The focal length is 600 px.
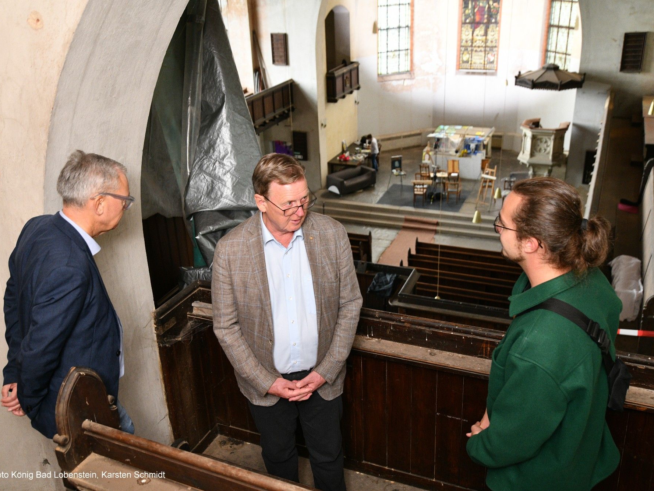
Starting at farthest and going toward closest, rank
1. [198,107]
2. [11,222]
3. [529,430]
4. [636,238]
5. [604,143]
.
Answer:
1. [604,143]
2. [636,238]
3. [198,107]
4. [11,222]
5. [529,430]

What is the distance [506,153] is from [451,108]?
1896mm

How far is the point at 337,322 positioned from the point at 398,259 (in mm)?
8079

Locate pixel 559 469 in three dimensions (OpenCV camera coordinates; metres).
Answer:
(0.60, 0.58, 1.58)

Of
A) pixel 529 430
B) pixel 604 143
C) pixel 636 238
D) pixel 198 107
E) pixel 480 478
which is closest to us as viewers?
pixel 529 430

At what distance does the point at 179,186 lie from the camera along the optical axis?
10.1 feet

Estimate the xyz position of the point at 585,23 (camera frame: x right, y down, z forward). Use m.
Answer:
(4.48, -3.85, 10.57)

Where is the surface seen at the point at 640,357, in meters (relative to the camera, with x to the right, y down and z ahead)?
(1.06, 0.38, 2.07)

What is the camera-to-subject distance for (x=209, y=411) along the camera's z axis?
9.51 ft

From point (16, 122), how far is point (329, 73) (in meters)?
11.4

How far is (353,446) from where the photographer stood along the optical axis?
2.67m

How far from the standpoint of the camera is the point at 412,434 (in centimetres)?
254

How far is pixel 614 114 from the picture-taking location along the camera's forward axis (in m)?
11.0

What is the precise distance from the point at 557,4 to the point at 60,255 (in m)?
14.2

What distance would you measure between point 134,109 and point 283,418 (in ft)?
4.11

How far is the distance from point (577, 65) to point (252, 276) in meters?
13.0

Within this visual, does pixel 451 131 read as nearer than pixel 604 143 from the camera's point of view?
No

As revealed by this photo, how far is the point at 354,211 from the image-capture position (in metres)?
12.2

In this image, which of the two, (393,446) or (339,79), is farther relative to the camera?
(339,79)

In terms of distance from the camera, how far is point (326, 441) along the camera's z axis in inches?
89.4

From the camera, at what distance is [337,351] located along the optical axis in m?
2.15

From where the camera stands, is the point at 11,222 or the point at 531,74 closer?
the point at 11,222

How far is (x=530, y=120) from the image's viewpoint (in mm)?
13229
